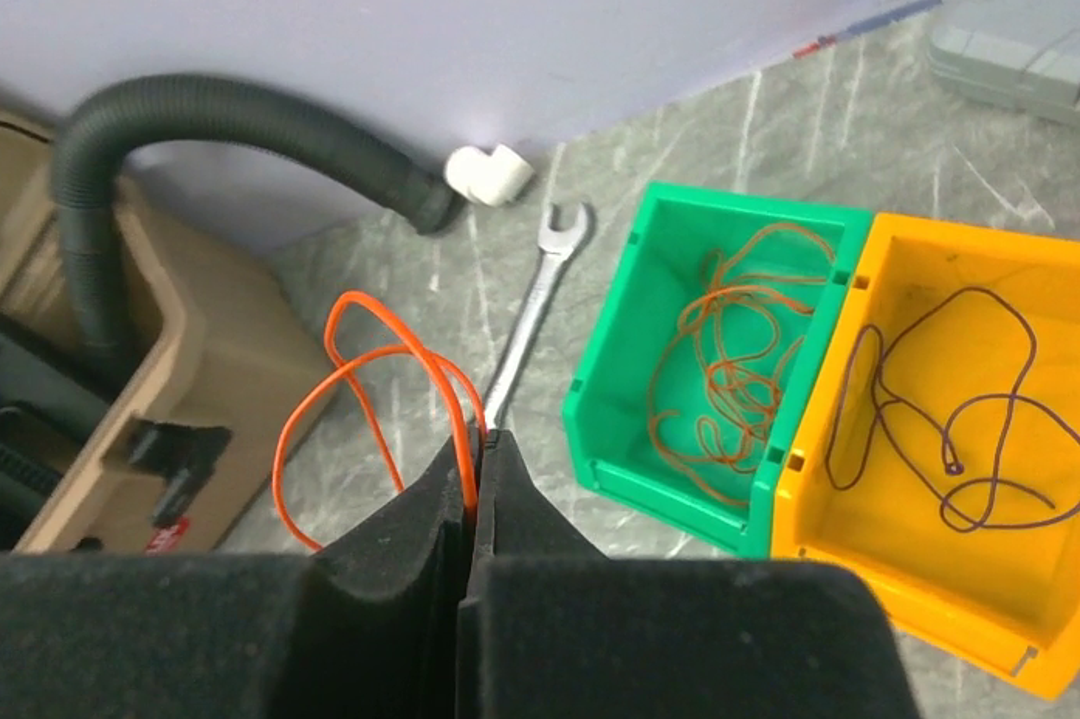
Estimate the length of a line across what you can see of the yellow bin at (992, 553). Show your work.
Actual size ≈ 18.0 cm
Opposite edges: (919, 636), (1064, 240)
Apparent size = √((1064 - 919)² + (636 - 240)²) = 422 px
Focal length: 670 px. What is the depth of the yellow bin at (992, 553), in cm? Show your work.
Depth = focal length · actual size / apparent size = 670 · 18.0 / 422 = 28.6 cm
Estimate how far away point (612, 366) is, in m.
0.39
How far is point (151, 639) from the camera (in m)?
0.03
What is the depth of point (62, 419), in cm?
61.7
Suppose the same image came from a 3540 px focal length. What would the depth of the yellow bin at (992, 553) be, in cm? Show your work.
Depth = focal length · actual size / apparent size = 3540 · 18.0 / 422 = 151.0 cm
